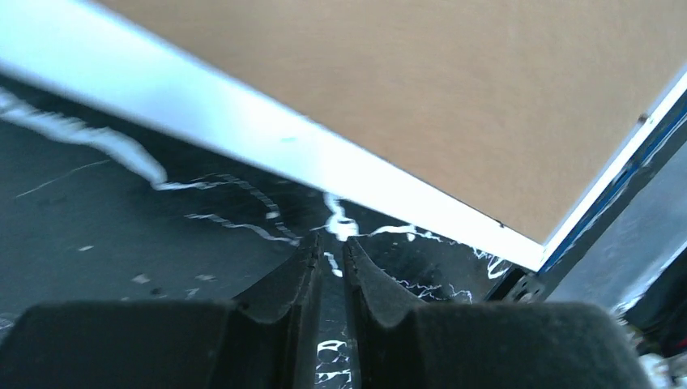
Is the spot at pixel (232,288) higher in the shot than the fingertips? no
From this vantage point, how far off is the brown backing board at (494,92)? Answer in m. 0.144
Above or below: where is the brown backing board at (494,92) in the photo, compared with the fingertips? above
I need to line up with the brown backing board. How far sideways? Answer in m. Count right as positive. +0.067
